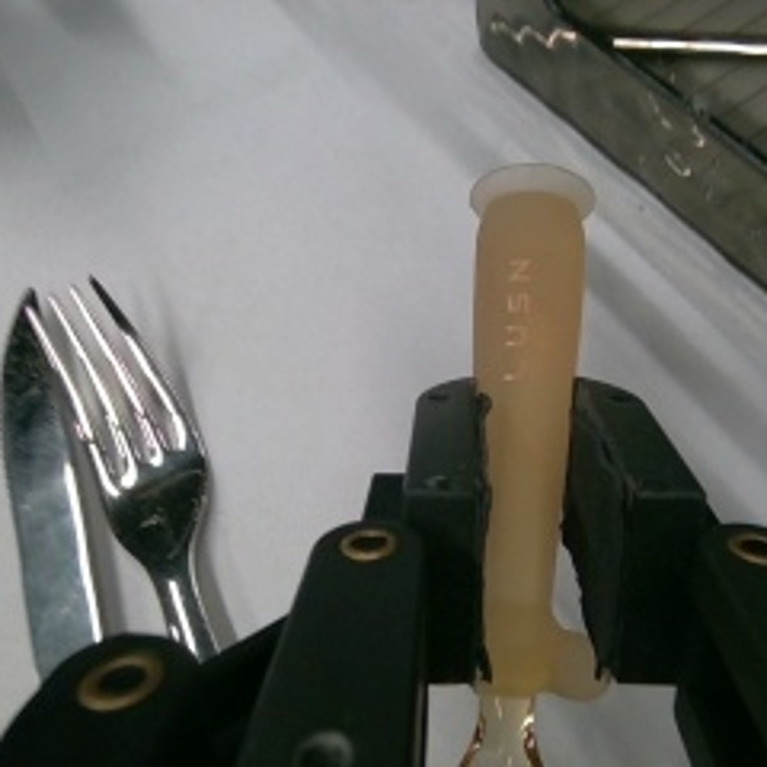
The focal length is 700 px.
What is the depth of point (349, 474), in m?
0.15
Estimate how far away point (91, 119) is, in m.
0.21
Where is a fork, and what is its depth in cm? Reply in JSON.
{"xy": [145, 455], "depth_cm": 15.4}
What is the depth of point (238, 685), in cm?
6.1
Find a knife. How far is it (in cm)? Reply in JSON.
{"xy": [65, 627], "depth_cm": 13.6}
